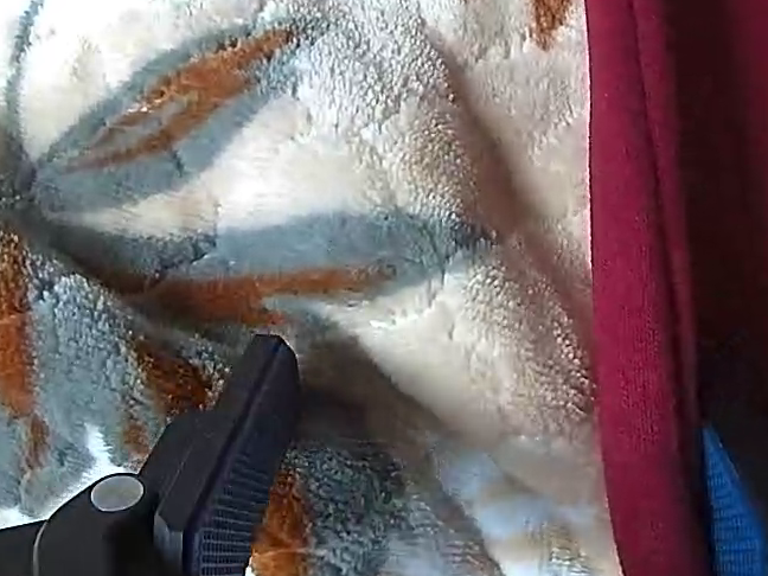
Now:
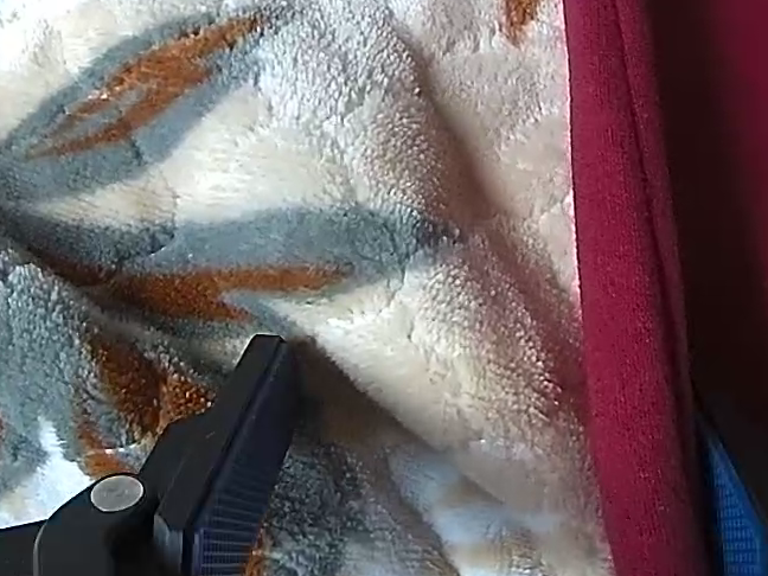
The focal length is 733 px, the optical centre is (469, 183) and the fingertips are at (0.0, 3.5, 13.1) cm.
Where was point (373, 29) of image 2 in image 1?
[407, 37]
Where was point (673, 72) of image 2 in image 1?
[699, 73]
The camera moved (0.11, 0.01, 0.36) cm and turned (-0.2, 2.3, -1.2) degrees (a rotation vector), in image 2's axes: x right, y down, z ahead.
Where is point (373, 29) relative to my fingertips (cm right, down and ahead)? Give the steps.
Match in image 1: (407, 37)
Lens distortion: small
Corrected for the turn = (407, 37) rotated by (0.2, -2.3, 1.2) degrees = (380, 32)
Disparity in x = 380 - 373 = 7 px, too small to triangulate
Depth by eye ≈ 13.7 cm
Right of the camera = (x - centre x) · depth / focal length = (373 - 469) · 13.7 / 733 = -1.8 cm
Down from the camera = (y - centre y) · depth / focal length = (29 - 183) · 13.7 / 733 = -2.9 cm
From the fingertips = (right, down, depth) - fingertips = (-1.8, -2.9, 13.7) - (0.0, 3.5, 13.1) = (-1.8, -6.4, 0.6) cm
Between the fingers? no
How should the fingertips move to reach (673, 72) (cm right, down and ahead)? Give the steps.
Match in image 1: (699, 73)
Lens distortion: small
Corrected for the turn = (699, 73) rotated by (0.2, -2.3, 1.2) degrees = (669, 76)
Disparity in x = 669 - 673 = -4 px, too small to triangulate
Depth by eye ≈ 13.7 cm
Right of the camera ≈ 4.0 cm
Down from the camera ≈ -2.1 cm
From the fingertips = (right, down, depth) - fingertips = (4.0, -2.1, 13.7) - (0.0, 3.5, 13.1) = (4.0, -5.6, 0.6) cm
Between the fingers? no
